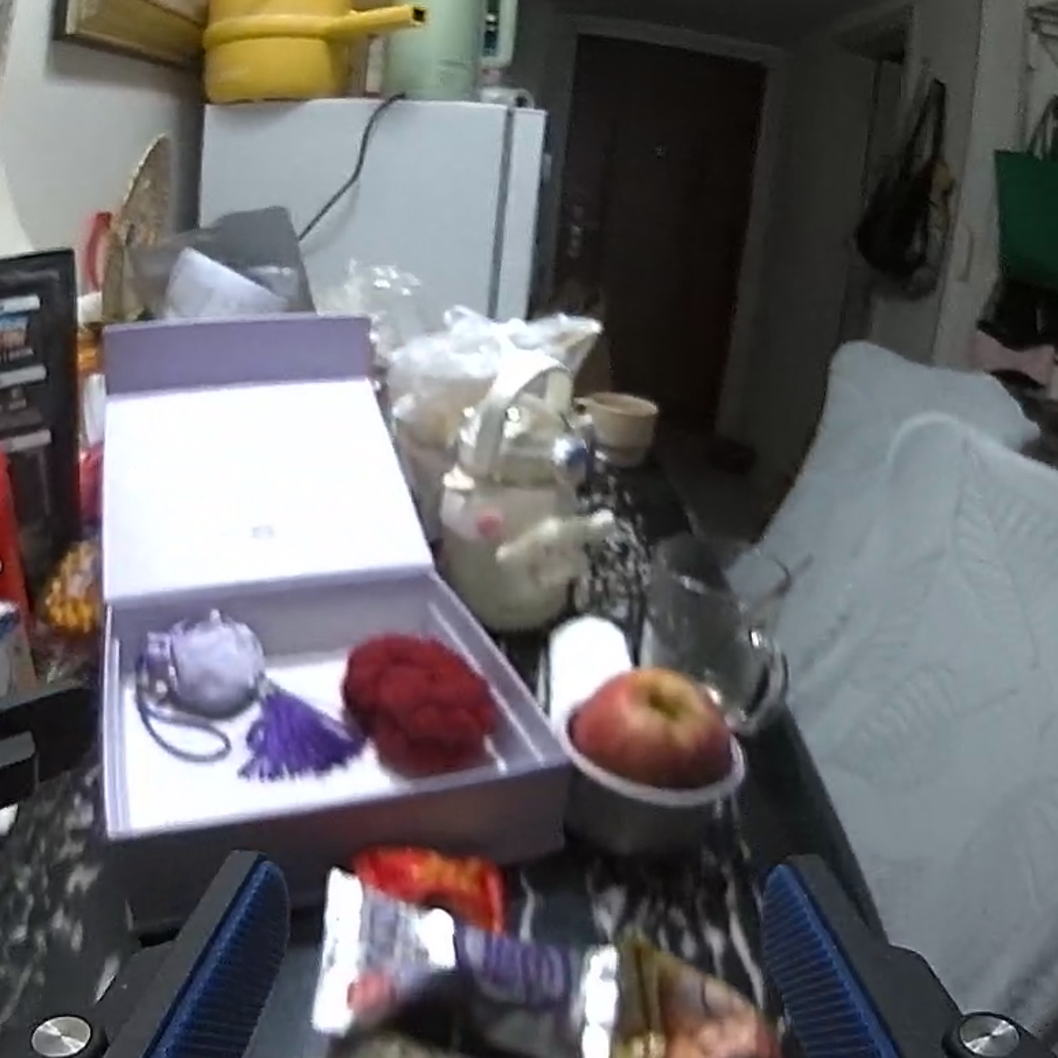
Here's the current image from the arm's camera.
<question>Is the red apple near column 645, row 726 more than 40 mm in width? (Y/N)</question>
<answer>Y</answer>
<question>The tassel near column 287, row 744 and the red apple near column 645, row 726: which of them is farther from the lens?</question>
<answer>tassel</answer>
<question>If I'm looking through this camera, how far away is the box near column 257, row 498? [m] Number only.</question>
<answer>0.568</answer>
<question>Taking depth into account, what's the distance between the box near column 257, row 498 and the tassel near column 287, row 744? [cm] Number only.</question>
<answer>19.7</answer>
